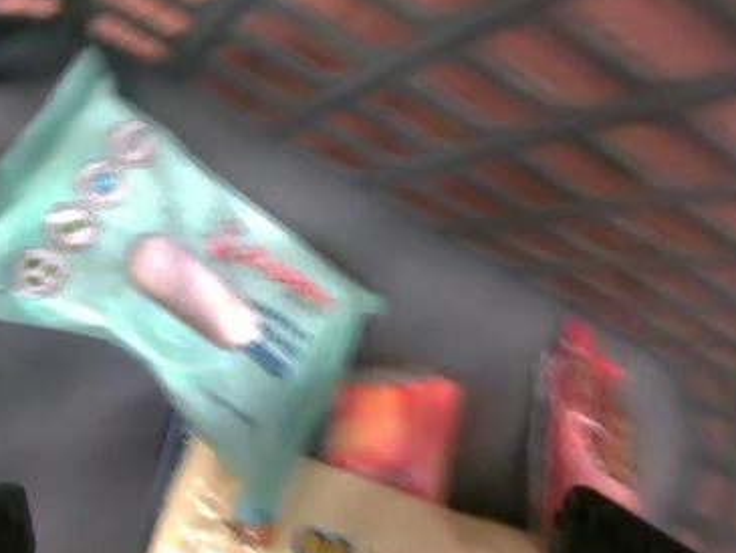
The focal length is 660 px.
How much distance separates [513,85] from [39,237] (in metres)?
0.130

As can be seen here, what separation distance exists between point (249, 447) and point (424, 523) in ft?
0.236

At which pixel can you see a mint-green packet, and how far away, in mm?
(144, 291), 184 mm

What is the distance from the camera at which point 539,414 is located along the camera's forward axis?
0.294 meters

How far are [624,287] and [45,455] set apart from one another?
208mm

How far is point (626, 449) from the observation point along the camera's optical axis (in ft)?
0.955

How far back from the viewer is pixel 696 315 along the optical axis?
0.815ft

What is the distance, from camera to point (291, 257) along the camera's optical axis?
21.9cm

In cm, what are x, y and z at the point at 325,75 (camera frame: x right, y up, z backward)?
(-1.2, 5.4, -17.9)

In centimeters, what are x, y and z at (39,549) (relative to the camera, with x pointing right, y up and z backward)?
(-10.4, -8.7, -19.4)

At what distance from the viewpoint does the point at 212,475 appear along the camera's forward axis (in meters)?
0.204

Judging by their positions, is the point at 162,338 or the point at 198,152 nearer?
the point at 162,338

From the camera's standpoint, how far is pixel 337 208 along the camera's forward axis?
0.242m

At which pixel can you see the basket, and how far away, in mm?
(545, 69), 145 mm

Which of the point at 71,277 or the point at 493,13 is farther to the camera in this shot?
the point at 71,277

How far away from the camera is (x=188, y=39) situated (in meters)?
0.182

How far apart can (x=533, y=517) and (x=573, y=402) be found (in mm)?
52

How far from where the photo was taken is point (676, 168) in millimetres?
164

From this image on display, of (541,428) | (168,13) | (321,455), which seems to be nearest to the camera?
(168,13)
